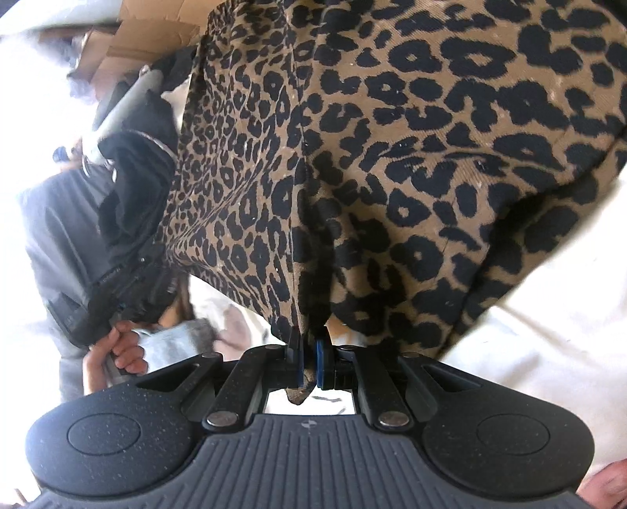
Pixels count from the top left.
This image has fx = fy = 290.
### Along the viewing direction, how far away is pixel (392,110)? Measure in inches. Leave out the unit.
4.3

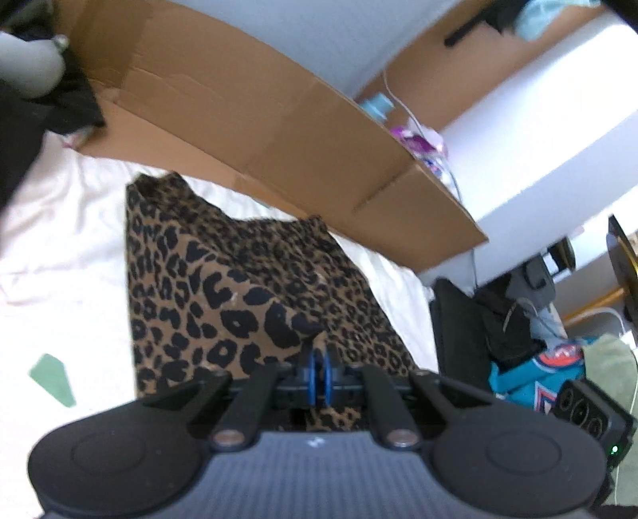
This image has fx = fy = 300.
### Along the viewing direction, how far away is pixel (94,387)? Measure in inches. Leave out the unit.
7.2

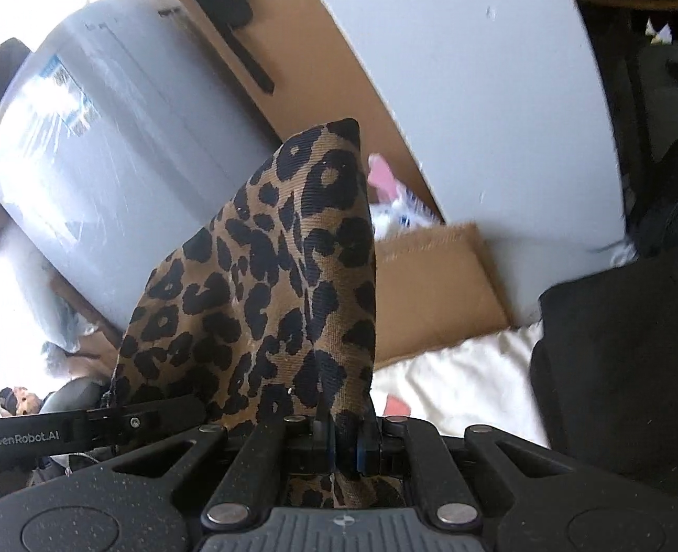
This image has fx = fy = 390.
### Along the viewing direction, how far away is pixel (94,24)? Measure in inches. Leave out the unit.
17.0

